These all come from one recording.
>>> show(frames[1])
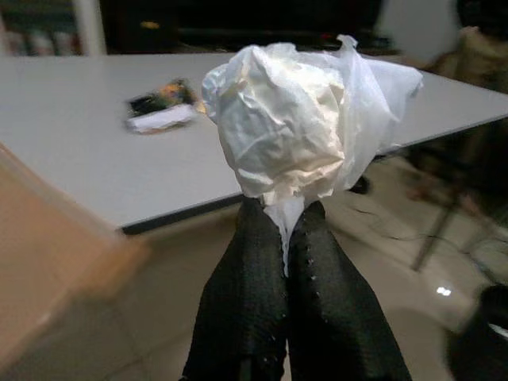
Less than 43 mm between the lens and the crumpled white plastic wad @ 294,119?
Nope.
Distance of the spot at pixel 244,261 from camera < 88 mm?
Yep.
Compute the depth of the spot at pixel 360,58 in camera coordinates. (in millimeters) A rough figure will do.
94 mm.
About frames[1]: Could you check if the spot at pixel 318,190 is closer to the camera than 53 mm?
Nope.
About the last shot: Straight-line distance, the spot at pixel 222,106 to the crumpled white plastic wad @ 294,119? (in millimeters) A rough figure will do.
21 mm.
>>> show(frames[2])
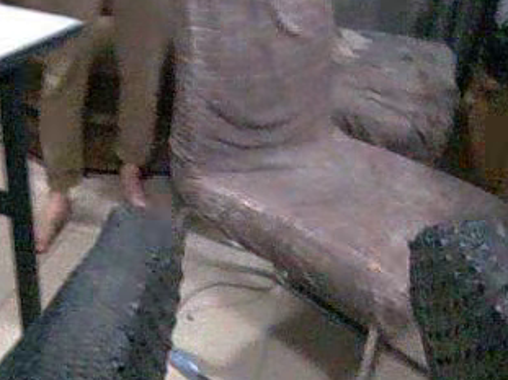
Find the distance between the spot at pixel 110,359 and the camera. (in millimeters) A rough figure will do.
65 mm.
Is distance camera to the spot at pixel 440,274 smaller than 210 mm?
Yep.
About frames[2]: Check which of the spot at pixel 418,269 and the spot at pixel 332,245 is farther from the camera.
The spot at pixel 332,245.
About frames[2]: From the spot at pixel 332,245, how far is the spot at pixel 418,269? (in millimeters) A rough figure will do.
797 mm.
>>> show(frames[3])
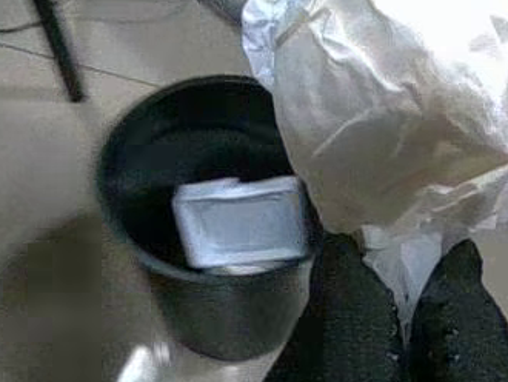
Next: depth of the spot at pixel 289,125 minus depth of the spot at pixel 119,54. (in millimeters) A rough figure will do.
-924 mm.
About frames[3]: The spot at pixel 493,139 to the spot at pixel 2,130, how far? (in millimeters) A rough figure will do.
929 mm.
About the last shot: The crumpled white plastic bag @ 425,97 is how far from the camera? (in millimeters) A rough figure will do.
74 mm.
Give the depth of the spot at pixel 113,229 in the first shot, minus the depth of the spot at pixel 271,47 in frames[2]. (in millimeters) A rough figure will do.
-821 mm.
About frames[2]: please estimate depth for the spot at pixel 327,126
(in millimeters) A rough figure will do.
1209 mm.
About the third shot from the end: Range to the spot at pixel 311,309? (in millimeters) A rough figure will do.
60 mm.
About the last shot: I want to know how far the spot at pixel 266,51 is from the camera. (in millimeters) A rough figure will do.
87 mm.
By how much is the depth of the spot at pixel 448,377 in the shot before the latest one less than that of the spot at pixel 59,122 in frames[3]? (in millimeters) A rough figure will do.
839 mm.
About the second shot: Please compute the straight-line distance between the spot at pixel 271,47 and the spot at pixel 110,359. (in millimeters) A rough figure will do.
1047 mm.
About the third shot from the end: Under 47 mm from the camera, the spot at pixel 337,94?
Nope.
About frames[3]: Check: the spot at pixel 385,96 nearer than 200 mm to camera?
Yep.
